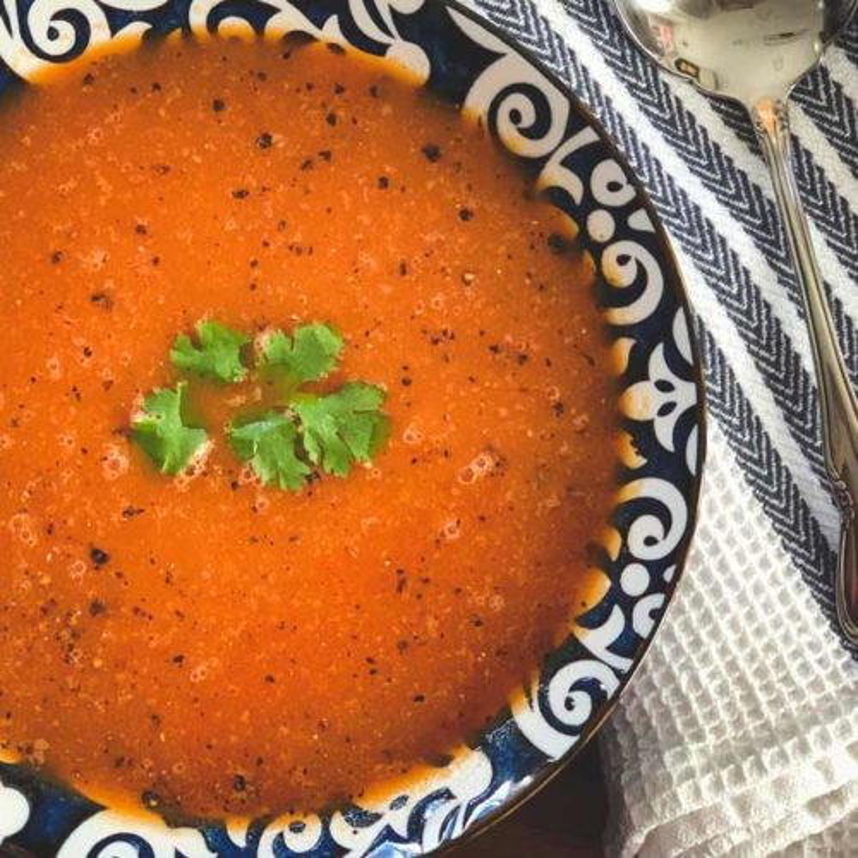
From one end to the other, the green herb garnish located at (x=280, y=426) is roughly 5 cm.
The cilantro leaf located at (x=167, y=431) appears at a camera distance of 45 cm.
